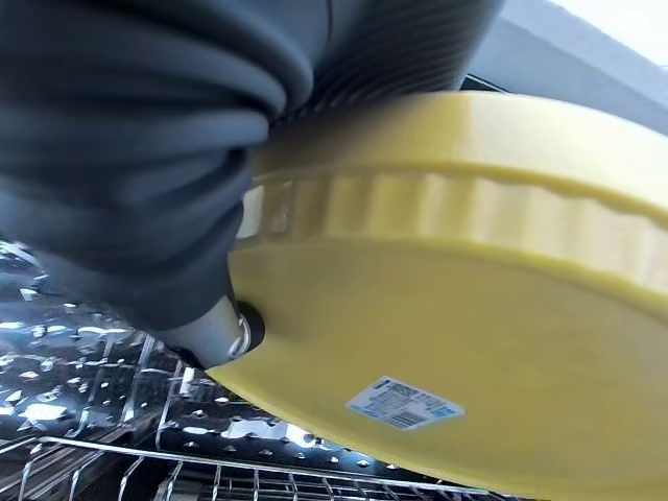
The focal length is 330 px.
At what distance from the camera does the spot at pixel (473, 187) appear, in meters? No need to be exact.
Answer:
About 0.06m
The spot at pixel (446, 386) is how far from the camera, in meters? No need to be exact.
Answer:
About 0.13m
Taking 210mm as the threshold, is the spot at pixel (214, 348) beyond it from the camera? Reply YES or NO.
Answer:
NO
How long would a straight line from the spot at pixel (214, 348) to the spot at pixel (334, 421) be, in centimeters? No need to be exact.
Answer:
About 13cm
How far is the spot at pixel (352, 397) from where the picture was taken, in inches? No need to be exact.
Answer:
About 7in
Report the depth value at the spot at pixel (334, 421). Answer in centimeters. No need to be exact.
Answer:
About 20cm
